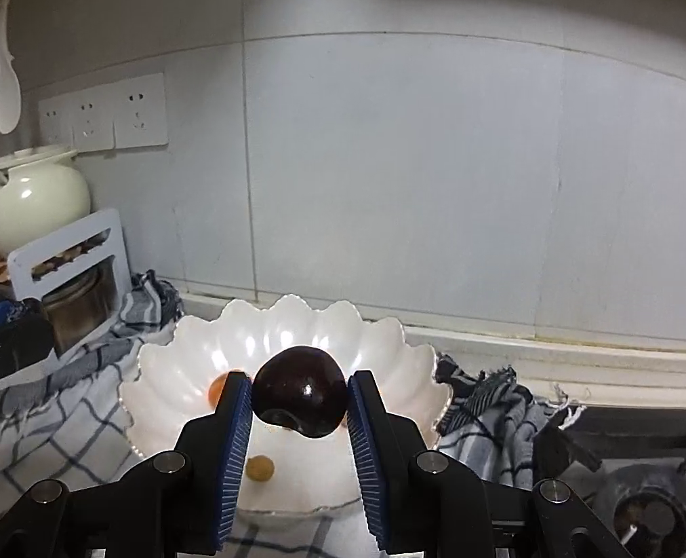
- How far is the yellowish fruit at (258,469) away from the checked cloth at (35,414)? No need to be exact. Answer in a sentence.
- It comes to 10 inches.
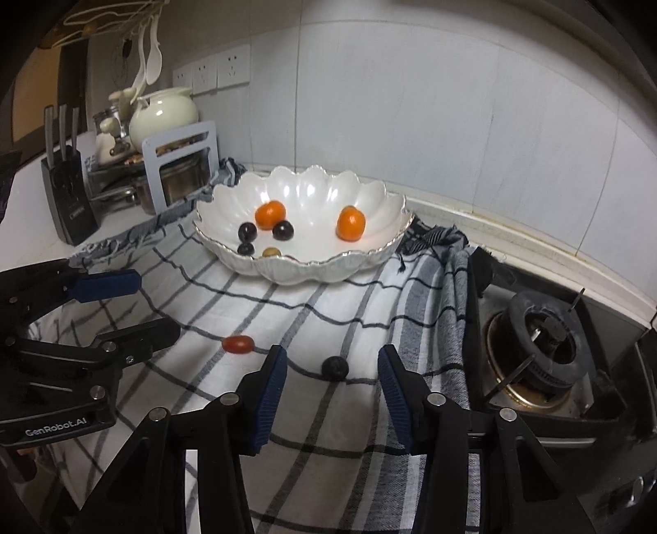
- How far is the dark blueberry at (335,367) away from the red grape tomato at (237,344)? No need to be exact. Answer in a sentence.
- It comes to 3 inches.
